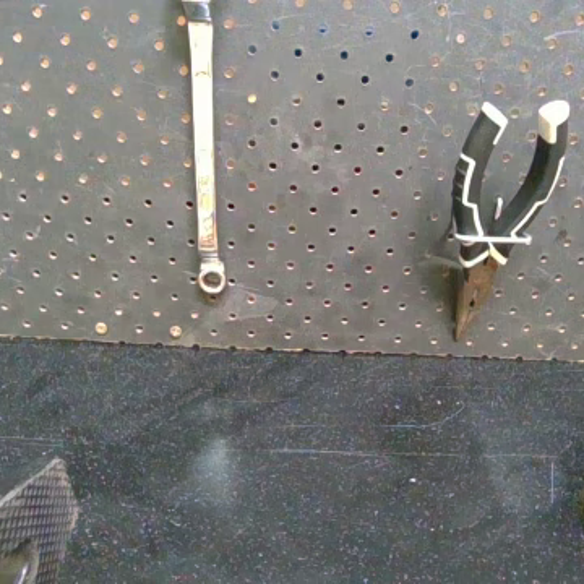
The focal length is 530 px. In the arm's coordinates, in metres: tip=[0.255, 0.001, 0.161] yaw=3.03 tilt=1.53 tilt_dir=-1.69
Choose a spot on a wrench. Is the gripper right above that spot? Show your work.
Wrench: at (203, 148)
Going straight down, the gripper lands: below the picture
Offset right in the picture ~ -0.082 m
Offset up in the picture ~ 0.248 m
Picture right, in the arm's axes = (cos(yaw), sin(yaw)) = (cos(3.03), sin(3.03)) = (-0.994, 0.111)
Picture up, in the arm's axes = (-sin(yaw), cos(yaw)) = (-0.111, -0.994)
Move = offset right * picture right + offset up * picture up = -0.082 * (-0.994, 0.111) + 0.248 * (-0.111, -0.994) = (0.054, -0.256) m
Target = tip + move = (0.255, 0.001) + (0.054, -0.256) = (0.309, -0.255) m
Length of the move = sqrt(0.054**2 + (-0.256)**2) = 0.262 m
Lined up (within 0.02 m)? 0.262 >= 0.02, so no
